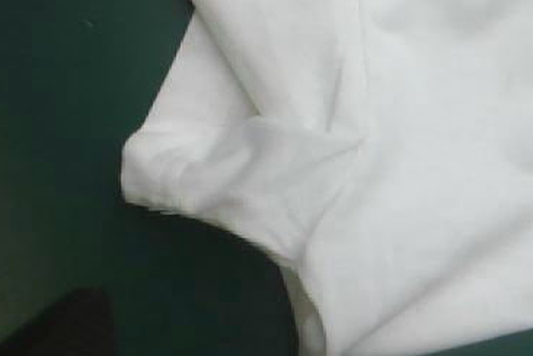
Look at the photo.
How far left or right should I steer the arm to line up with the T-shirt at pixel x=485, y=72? Looks like 5.3 cm right.
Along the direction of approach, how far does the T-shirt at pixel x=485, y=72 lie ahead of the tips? About 13.9 cm, forward only.
